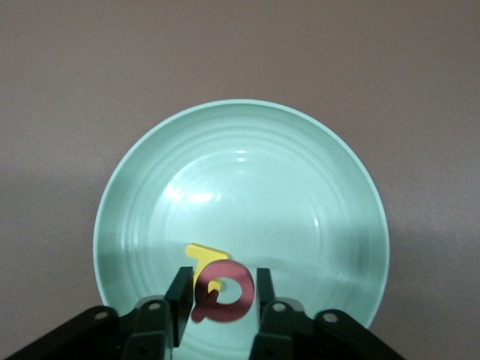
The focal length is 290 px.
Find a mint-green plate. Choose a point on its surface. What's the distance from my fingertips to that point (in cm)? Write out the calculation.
Where the fingertips would meet: at (224, 293), depth ≈ 16.4 cm
Mint-green plate: at (247, 179), depth ≈ 21.7 cm
Forward = object depth − fingertip depth = 21.7 − 16.4 = 5.3 cm
Right of the fingertips ≈ 1.4 cm
Down from the fingertips ≈ -6.5 cm
Distance = √(forward² + right² + down²) = √(5.3² + 1.4² + (-6.5)²) = 8.5 cm
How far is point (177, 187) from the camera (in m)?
0.218
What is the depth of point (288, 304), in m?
0.122
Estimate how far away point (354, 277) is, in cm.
20.0
